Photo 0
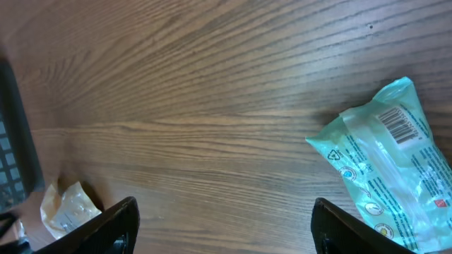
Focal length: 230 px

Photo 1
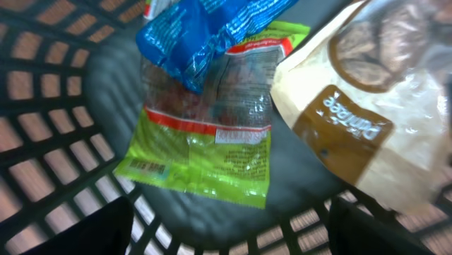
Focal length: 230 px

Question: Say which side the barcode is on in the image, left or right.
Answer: left

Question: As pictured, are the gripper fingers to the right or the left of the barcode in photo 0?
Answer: left

